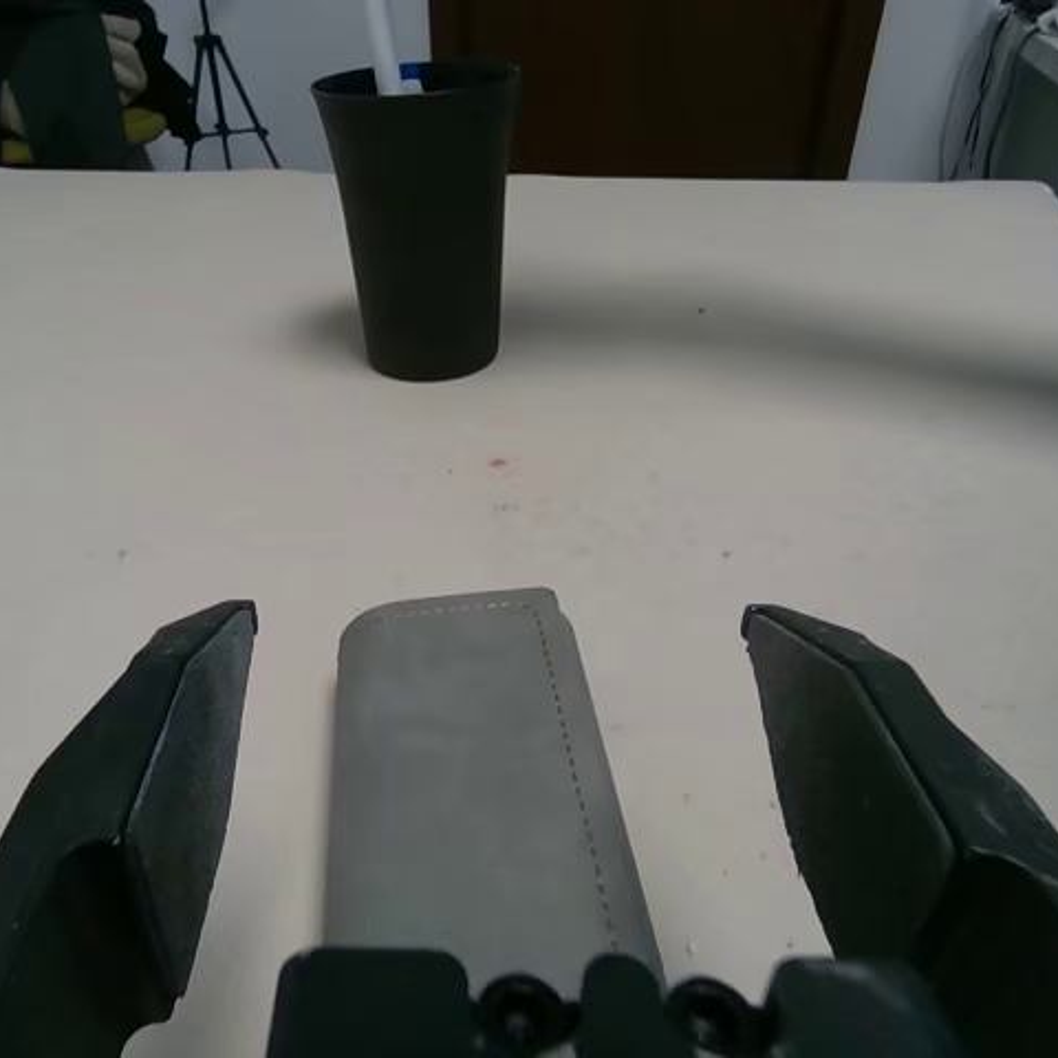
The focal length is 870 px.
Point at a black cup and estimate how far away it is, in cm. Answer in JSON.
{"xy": [419, 159], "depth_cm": 31.3}
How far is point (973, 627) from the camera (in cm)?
23.0
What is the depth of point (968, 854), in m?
0.071
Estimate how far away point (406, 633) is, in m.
0.205
